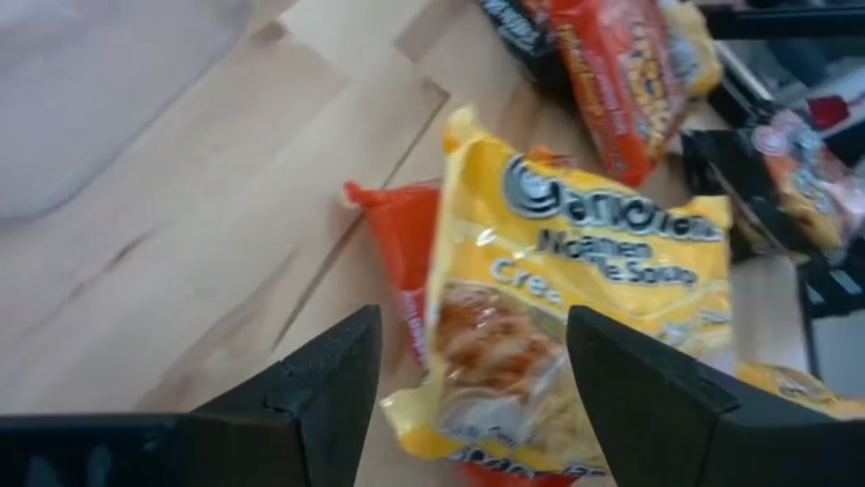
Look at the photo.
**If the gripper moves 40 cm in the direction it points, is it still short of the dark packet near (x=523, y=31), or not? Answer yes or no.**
no

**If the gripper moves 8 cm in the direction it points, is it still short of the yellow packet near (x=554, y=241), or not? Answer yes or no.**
no

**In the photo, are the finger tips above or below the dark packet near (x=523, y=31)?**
below

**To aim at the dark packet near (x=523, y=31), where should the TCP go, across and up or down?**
right: 4.5 cm, up: 9.0 cm

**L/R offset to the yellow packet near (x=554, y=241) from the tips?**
right: 3.0 cm

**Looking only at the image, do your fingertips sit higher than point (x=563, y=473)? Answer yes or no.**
yes

